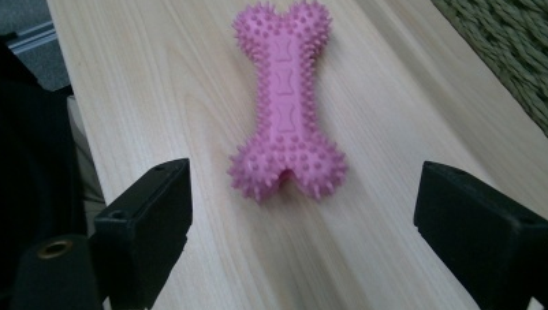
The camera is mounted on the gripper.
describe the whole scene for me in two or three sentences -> a pink, bone-shaped toy covered in little spikes lies on a light wood-grain surface. two black gripper fingers reach in from the lower left and right. there's something green and woven in the top right corner, and dark fabric along the left side.
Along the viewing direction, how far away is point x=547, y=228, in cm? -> About 6.2 centimetres.
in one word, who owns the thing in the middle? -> unknown
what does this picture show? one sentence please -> a spiky pink bone-shaped toy on a pale wood-look surface, with black gripper fingers on either side of the view.
